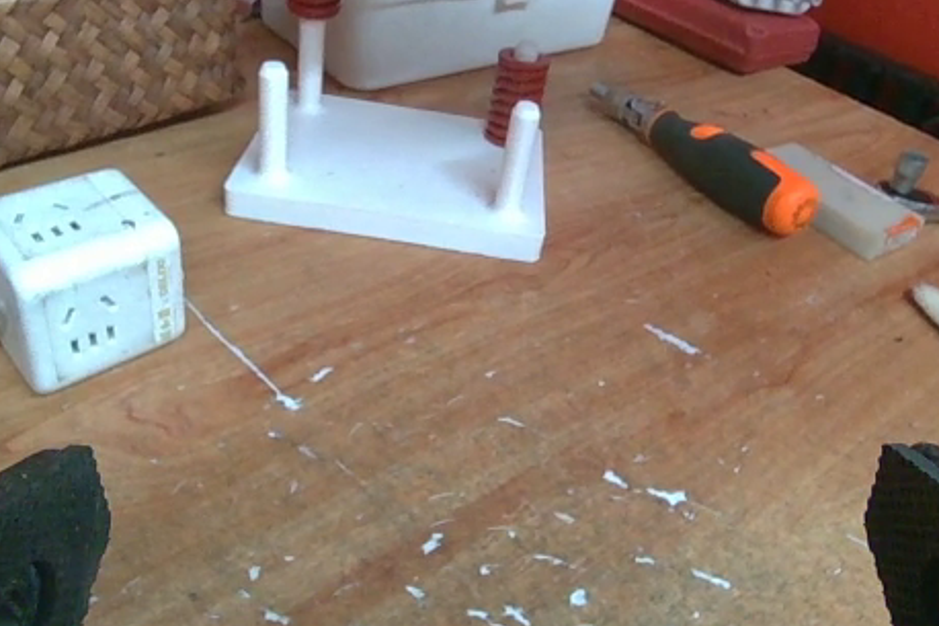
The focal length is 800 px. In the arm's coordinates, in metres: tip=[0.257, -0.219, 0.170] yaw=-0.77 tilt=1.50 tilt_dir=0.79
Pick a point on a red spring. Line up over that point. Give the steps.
Red spring: pixel (521, 70)
Going straight down, the gripper lands: below the image
Gap right in the image ≈ 0.030 m
Gap up in the image ≈ 0.354 m
Image right, in the arm's axes = (cos(yaw), sin(yaw)) = (cos(-0.77), sin(-0.77)) = (0.718, -0.696)
Image up, in the arm's axes = (-sin(yaw), cos(yaw)) = (0.696, 0.718)
Move = gap right × image right + gap up × image up = 0.030 × (0.718, -0.696) + 0.354 × (0.696, 0.718) = (0.268, 0.233) m
New position = tip + move = (0.257, -0.219) + (0.268, 0.233) = (0.525, 0.014) m
Distance to move = √(0.268² + 0.233²) = 0.355 m
Lined up to begin with (within 0.02 m)? 0.355 ≥ 0.02, so no
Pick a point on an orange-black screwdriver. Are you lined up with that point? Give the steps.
Orange-black screwdriver: pixel (741, 177)
Going straight down, the gripper lands: below the image
Gap right in the image ≈ 0.162 m
Gap up in the image ≈ 0.336 m
Image right, in the arm's axes = (cos(yaw), sin(yaw)) = (cos(-0.77), sin(-0.77)) = (0.718, -0.696)
Image up, in the arm's axes = (-sin(yaw), cos(yaw)) = (0.696, 0.718)
Move = gap right × image right + gap up × image up = 0.162 × (0.718, -0.696) + 0.336 × (0.696, 0.718) = (0.350, 0.128) m
New position = tip + move = (0.257, -0.219) + (0.350, 0.128) = (0.607, -0.091) m
Distance to move = √(0.350² + 0.128²) = 0.373 m
Lined up (within 0.02 m)? 0.373 ≥ 0.02, so no
